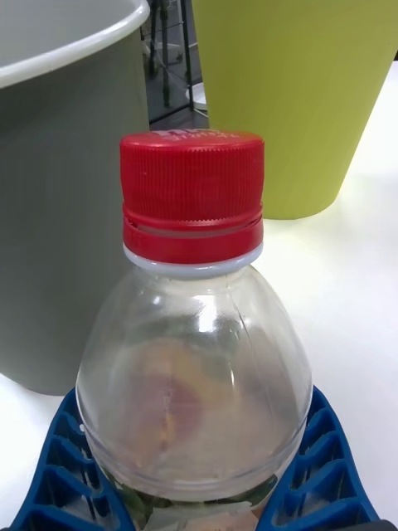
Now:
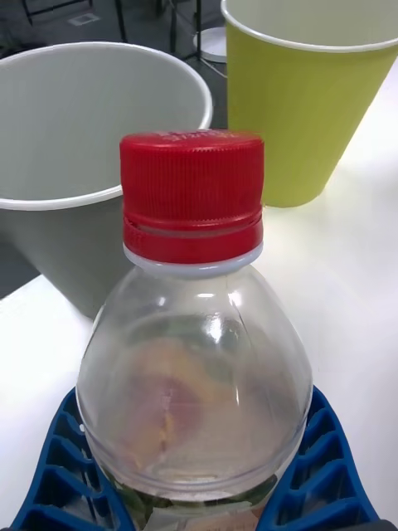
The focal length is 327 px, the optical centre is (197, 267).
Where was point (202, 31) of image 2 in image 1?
[193, 86]
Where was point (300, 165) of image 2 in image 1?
[304, 161]
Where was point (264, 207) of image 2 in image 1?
[264, 223]
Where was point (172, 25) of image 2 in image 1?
[164, 82]
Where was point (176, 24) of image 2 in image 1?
[168, 81]
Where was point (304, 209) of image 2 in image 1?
[315, 222]
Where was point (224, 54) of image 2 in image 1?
hidden
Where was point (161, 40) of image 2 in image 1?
[154, 96]
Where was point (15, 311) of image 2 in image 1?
out of view
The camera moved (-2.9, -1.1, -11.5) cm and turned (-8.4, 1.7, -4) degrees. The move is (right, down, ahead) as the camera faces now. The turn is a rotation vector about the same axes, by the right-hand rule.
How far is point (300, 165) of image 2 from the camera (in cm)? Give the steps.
In image 1: (304, 161)
Lens distortion: small
Corrected for the turn = (304, 161) rotated by (8.4, -1.7, 4) degrees = (309, 114)
Parallax in y = 114 - 165 = -51 px
Pixels from centre = 114 - 267 = -153 px
Depth = (focal length * move down - pixels from centre * move ahead) / parallax = (327 * (-1.1) - (-153) * (-11.5)) / (-51) = (-359.7 - 1759.5) / (-51) = -2119.2 / (-51) = 41.6 cm
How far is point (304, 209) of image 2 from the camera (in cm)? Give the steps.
In image 1: (315, 222)
Lens distortion: small
Corrected for the turn = (315, 222) rotated by (8.4, -1.7, 4) degrees = (312, 181)
Parallax in y = 181 - 209 = -28 px
Pixels from centre = 181 - 267 = -86 px
Depth = (focal length * move down - pixels from centre * move ahead) / parallax = (327 * (-1.1) - (-86) * (-11.5)) / (-28) = (-359.7 - 989) / (-28) = -1348.7 / (-28) = 48.2 cm
